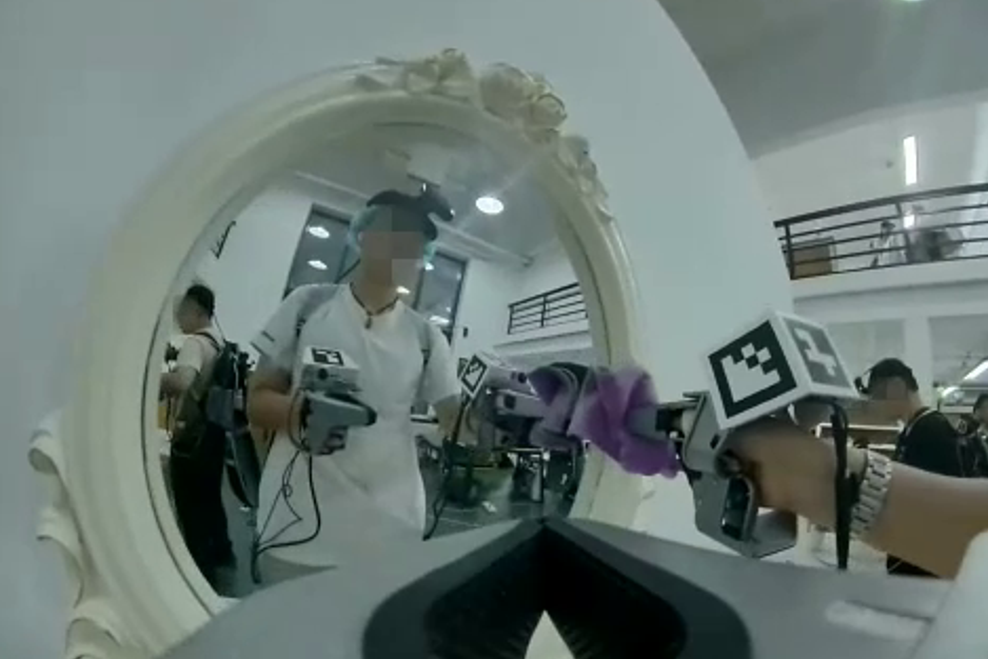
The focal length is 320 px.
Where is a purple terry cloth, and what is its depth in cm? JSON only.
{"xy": [616, 392], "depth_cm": 31.8}
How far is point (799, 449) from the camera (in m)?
0.17
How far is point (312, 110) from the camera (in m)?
0.17
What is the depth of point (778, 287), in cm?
111.0
